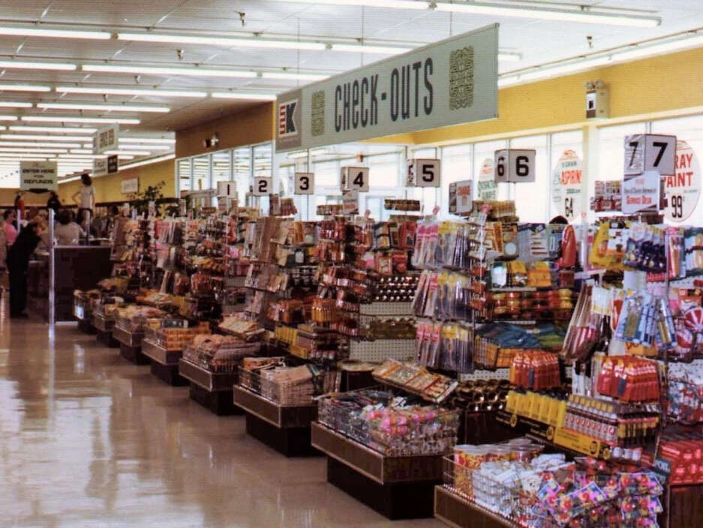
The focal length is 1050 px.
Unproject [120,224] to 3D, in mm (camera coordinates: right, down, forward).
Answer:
(-3505, -603, 16014)

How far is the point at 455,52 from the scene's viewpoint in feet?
18.4

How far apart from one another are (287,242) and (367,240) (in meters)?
1.66

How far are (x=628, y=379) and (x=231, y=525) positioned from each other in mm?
2486

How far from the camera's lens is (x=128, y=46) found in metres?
12.8

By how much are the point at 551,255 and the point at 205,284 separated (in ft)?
19.6

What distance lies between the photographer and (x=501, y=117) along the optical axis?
16731 millimetres

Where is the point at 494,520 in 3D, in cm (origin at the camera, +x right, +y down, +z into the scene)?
(62, 112, 461)

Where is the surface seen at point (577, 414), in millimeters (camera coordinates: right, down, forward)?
(994, 661, 4633)

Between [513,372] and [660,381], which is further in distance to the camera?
[513,372]

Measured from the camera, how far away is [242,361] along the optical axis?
8922 mm

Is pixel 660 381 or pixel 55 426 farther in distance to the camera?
pixel 55 426

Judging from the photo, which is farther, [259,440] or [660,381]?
[259,440]

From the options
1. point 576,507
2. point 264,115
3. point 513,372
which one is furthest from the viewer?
point 264,115

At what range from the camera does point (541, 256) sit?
19.4 ft

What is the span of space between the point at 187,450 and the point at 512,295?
298 cm

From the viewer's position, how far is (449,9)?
10118mm

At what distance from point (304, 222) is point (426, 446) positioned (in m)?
3.57

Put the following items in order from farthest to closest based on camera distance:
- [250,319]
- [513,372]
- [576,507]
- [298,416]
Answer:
[250,319] → [298,416] → [513,372] → [576,507]

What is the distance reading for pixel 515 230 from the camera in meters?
5.89

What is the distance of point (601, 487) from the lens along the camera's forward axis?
14.0 ft

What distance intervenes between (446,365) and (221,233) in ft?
18.3

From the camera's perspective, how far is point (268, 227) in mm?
9436
